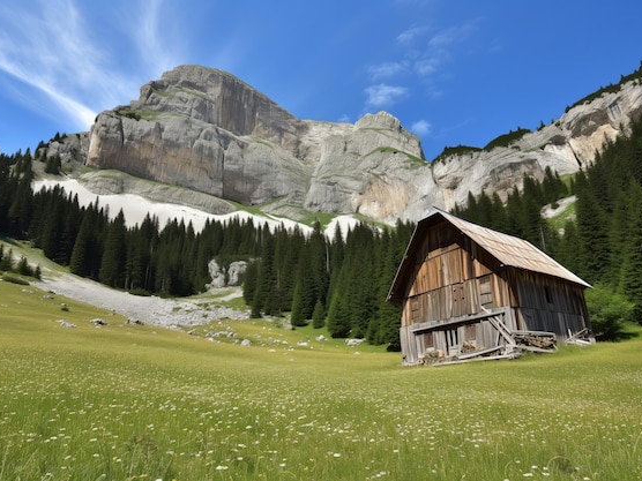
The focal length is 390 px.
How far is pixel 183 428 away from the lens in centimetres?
784

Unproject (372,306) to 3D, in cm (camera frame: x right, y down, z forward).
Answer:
(961, 1239, 7445)

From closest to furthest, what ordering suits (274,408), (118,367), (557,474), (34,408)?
(557,474), (34,408), (274,408), (118,367)

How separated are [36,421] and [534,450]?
30.2 feet

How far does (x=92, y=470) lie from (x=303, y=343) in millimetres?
63208

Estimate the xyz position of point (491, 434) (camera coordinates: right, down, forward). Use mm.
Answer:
(3470, 3962, 8174)

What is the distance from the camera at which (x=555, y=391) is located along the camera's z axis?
1847 centimetres

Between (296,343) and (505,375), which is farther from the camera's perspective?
(296,343)

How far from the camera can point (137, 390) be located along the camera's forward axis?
14075 mm

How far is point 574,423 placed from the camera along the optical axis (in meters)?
9.87

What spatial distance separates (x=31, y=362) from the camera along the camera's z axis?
2109cm

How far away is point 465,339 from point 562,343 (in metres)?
8.86

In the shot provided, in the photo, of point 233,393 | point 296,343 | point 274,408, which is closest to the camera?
point 274,408

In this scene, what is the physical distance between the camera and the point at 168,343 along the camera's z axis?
44.9 m

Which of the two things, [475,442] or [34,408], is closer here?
[475,442]

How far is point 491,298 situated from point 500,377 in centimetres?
1301

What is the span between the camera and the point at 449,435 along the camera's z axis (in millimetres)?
7986

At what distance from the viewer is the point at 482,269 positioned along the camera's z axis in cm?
3651

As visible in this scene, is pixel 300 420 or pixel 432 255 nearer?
pixel 300 420

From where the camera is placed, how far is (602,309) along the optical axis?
4530 centimetres

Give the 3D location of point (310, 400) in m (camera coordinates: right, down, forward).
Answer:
(-0.38, 5.52, 13.54)

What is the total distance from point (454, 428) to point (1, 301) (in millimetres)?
66248

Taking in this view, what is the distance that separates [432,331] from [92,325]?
4250cm
